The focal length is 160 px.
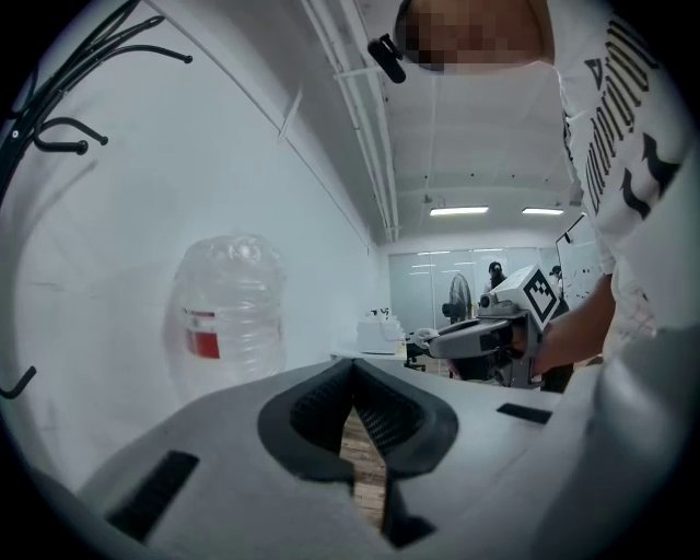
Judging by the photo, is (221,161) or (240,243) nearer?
(240,243)

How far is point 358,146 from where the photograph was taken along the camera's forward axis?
6.597 ft

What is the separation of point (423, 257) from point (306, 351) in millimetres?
3647

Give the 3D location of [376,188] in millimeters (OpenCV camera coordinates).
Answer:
(361, -1300, 2153)

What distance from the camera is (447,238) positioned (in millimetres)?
3691

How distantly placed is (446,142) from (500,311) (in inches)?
125.08

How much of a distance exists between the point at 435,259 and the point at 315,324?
3.57 metres

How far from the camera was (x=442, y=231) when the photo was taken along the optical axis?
3.74 m

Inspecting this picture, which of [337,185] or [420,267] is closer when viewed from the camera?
[337,185]

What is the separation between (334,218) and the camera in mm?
1536

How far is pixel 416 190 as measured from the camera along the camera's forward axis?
3079mm

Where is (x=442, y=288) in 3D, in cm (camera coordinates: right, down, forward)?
(214.3, 19.2, 359.5)

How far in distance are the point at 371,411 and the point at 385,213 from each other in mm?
3045

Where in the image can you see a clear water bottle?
[230, 317]

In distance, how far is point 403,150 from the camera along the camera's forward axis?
2270 mm

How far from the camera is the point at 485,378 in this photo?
0.18 meters

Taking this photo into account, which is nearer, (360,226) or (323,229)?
(323,229)

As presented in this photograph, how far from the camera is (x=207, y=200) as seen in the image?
418 mm
